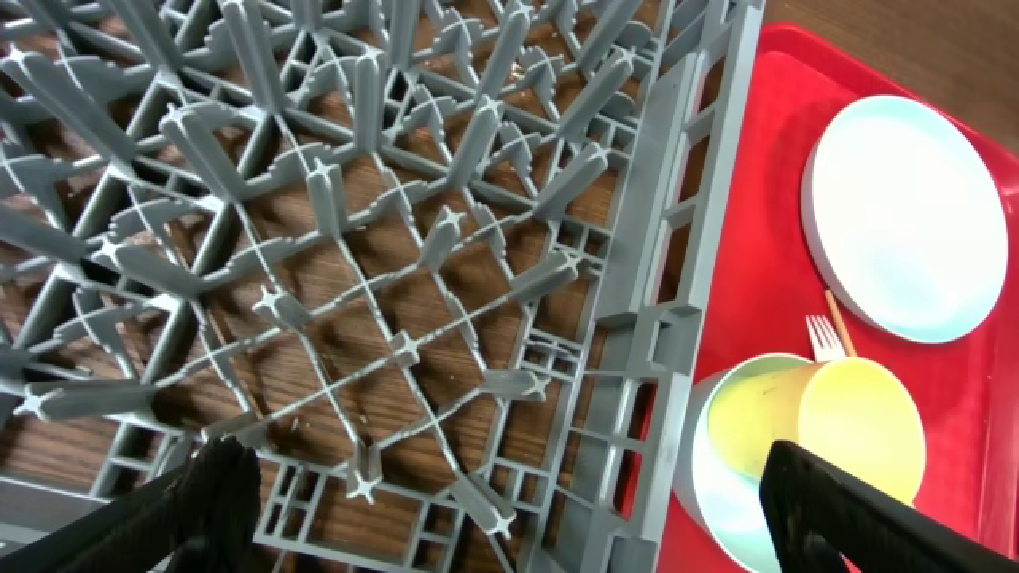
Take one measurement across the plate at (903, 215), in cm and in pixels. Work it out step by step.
True span: about 18.1 cm
Opposite edges: (847, 107), (961, 335)
Apparent span = sqrt((961 - 847)^2 + (335 - 107)^2) = 255 px
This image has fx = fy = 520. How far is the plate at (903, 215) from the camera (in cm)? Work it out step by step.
Depth = focal length * true span / apparent span = 520 * 18.1 / 255 = 36.9 cm
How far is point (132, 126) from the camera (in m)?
0.25
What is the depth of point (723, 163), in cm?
23.4
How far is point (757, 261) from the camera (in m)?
0.35
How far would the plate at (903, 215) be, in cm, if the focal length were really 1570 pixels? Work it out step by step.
Depth = focal length * true span / apparent span = 1570 * 18.1 / 255 = 111.4 cm
